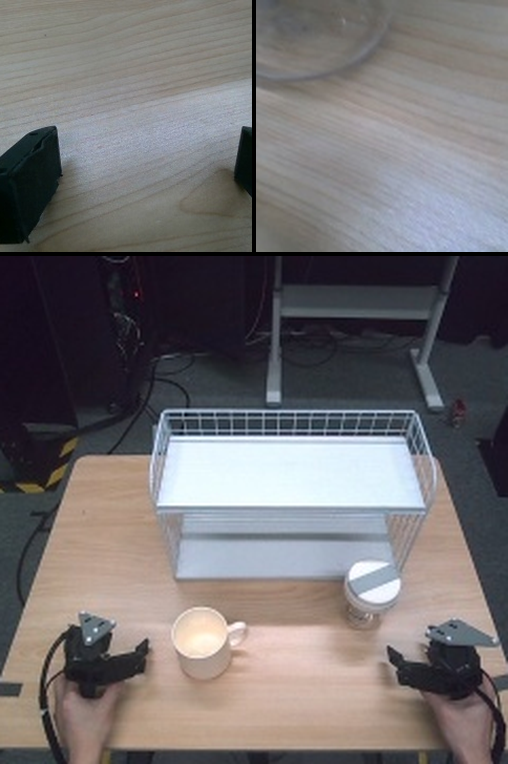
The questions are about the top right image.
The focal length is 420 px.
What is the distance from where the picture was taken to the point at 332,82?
5.81 inches

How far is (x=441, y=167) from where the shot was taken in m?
0.13

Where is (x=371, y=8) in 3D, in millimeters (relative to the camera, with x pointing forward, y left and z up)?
(170, 4, 46)

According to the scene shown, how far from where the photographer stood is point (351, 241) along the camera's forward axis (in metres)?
0.11

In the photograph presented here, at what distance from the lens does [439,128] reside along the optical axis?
13.8cm

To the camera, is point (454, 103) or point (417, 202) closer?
point (417, 202)

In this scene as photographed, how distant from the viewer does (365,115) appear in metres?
0.14

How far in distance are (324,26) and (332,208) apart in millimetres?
76

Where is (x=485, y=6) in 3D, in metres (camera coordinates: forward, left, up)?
(0.174, -0.041, 0.047)

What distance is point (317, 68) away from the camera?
151 mm

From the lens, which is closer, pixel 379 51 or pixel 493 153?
pixel 493 153

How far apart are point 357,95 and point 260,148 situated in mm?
37

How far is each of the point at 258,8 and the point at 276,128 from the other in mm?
58

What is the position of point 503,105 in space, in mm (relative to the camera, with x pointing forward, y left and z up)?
(145, -41, 7)

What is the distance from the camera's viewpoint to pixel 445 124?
13.9 cm

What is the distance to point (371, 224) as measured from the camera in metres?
0.12

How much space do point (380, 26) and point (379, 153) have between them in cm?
5.7

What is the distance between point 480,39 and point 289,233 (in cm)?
10.0

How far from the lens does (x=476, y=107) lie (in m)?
0.14
